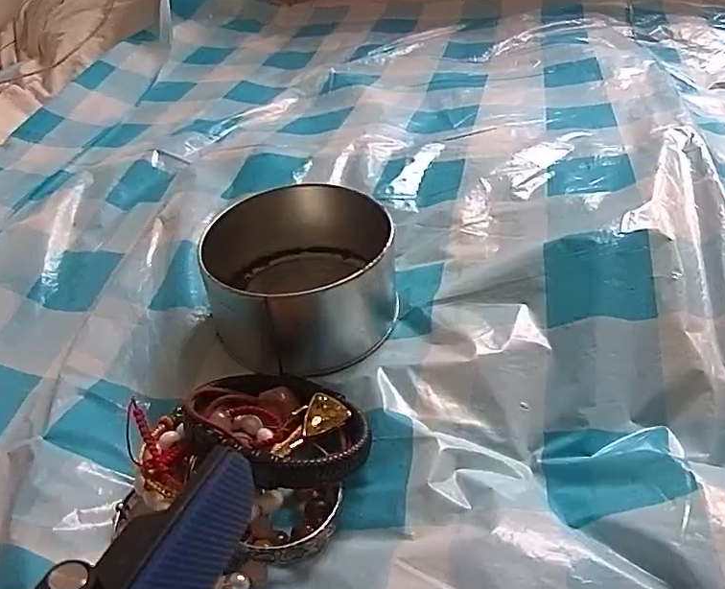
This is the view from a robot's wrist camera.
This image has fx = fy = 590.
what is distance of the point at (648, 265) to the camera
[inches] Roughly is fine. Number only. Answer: 10
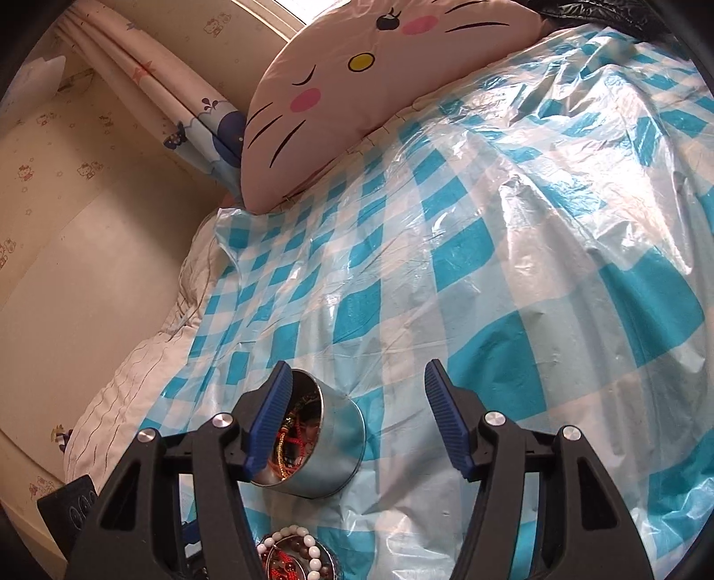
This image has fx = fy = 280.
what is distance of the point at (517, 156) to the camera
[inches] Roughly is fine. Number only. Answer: 9
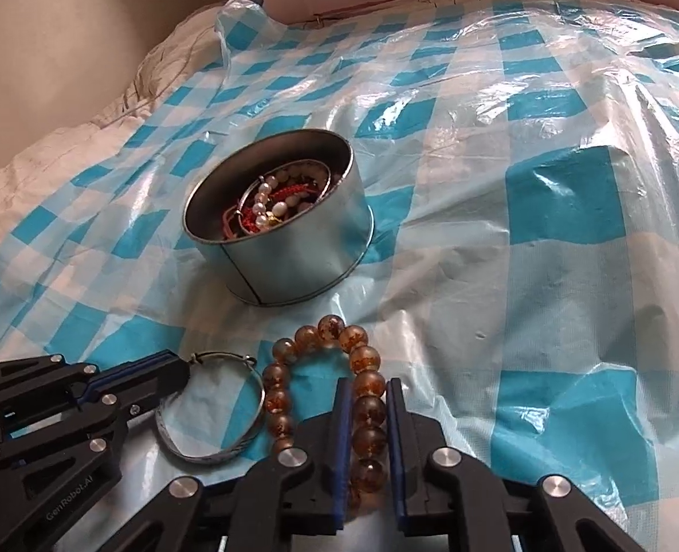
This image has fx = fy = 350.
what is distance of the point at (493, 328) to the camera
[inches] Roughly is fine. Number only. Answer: 5
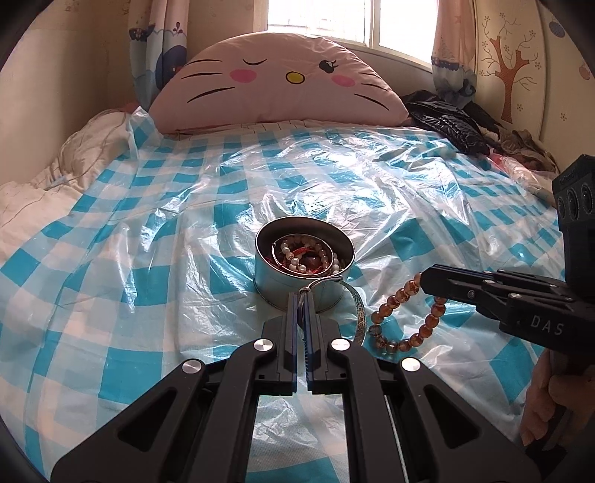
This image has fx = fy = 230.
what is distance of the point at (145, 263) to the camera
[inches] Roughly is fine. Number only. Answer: 9
